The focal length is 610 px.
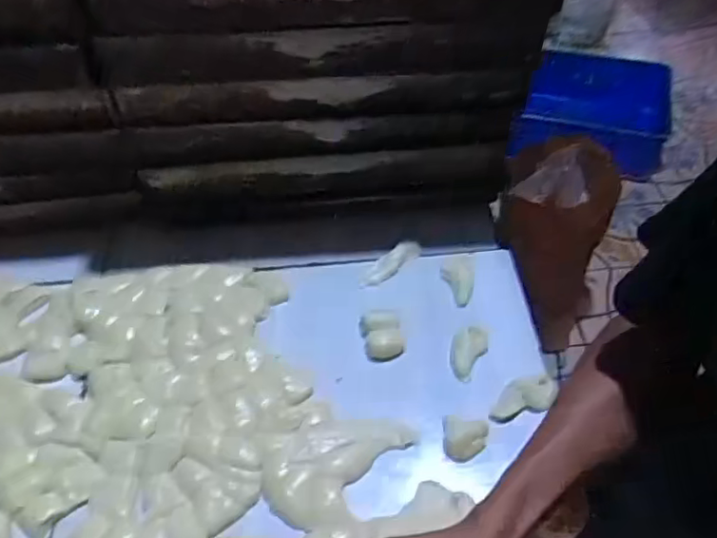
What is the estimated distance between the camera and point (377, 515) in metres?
0.562

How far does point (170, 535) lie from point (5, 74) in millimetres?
494

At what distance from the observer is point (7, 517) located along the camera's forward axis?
22.57 inches

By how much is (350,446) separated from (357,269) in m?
0.236

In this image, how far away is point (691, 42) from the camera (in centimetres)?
239.3

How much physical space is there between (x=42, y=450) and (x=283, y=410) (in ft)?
0.806

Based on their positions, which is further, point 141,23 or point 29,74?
point 29,74

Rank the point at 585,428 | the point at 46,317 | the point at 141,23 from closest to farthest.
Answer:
the point at 585,428
the point at 141,23
the point at 46,317

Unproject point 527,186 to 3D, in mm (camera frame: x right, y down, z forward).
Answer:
(420, -205, 1513)

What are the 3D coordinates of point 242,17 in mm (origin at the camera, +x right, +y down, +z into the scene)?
(-111, -240, 581)

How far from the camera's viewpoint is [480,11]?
1.956 feet

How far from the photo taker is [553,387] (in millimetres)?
631

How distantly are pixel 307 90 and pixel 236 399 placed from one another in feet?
1.111

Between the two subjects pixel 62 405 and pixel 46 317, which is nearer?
pixel 62 405

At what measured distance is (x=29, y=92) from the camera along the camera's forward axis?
663 millimetres

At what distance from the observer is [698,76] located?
2308 millimetres

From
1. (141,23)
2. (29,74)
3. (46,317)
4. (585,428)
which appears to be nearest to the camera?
(585,428)

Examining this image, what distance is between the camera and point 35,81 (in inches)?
25.42

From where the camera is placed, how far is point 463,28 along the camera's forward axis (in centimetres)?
60.8

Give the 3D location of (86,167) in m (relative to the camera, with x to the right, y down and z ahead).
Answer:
(-0.329, -0.122, 0.736)

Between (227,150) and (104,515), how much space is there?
1.325ft

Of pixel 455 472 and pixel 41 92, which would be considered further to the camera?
pixel 41 92

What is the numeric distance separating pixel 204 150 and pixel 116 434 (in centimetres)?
32.6
